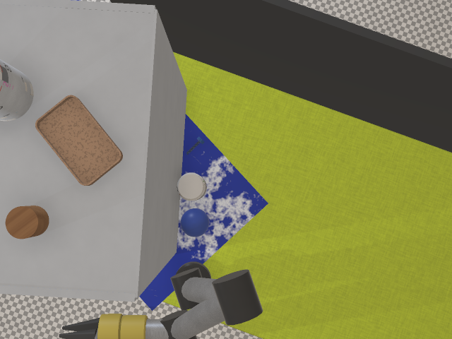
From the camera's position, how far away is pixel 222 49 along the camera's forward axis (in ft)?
5.289

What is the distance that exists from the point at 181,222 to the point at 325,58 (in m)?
0.588

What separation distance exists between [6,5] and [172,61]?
0.296 m

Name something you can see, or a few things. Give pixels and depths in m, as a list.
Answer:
- cylinder (27, 222): 0.637 m
- jar (191, 186): 1.099 m

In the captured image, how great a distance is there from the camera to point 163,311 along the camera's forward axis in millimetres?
1908

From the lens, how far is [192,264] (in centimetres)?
116.9

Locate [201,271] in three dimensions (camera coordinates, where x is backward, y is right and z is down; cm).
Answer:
(-116.7, -5.6, 23.5)

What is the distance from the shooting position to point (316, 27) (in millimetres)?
1161

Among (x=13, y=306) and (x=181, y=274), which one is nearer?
(x=181, y=274)

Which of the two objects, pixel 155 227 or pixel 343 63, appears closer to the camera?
pixel 155 227

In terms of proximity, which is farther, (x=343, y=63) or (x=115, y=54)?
(x=343, y=63)

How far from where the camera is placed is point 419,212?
120.9 centimetres

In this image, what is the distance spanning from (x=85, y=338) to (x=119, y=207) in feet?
1.754

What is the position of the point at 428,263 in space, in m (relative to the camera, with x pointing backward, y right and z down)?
(-1.203, 0.481, 0.224)

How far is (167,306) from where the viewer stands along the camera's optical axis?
75.15 inches

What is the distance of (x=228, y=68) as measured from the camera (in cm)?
182.8

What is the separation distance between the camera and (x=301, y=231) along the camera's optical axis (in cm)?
120.7

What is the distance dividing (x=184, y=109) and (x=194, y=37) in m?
0.495
